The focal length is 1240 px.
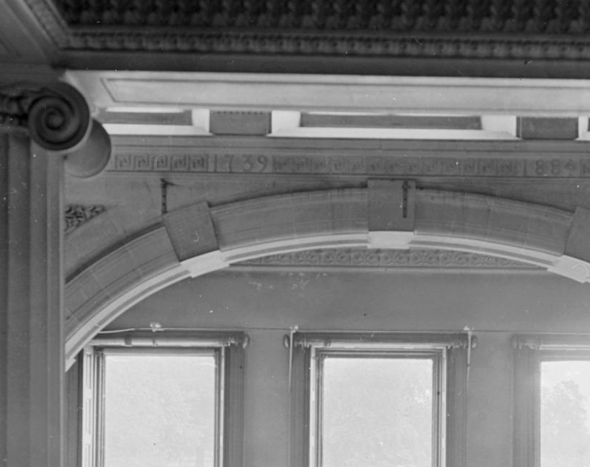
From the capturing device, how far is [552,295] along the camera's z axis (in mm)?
8949

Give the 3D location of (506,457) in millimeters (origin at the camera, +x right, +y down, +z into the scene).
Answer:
(1526, 1618, 8845)

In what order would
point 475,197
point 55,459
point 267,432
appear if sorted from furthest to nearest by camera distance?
point 267,432 → point 475,197 → point 55,459

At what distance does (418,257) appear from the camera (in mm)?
8959

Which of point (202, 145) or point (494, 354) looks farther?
point (494, 354)

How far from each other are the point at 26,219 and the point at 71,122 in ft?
0.85

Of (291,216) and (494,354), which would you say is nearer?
(291,216)

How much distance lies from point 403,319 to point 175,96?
573cm

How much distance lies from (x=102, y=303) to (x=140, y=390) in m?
2.75

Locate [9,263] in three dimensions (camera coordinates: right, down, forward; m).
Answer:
(-0.69, 0.07, 3.02)

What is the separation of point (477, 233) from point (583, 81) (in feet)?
11.4

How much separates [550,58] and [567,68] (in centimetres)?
5

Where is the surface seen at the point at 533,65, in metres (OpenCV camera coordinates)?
(0.58, -0.41, 3.02)

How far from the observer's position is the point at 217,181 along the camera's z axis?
21.6ft

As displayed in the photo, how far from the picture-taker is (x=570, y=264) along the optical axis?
6618 mm

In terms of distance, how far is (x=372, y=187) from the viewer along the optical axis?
6.49 metres

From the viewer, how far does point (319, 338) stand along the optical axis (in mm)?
8955

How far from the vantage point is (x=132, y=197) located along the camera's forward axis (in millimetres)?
6612

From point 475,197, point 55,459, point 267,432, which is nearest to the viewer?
point 55,459

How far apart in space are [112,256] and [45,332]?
3.51 m

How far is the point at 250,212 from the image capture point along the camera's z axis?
6533 millimetres

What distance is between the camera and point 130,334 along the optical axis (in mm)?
8997

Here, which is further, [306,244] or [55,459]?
[306,244]
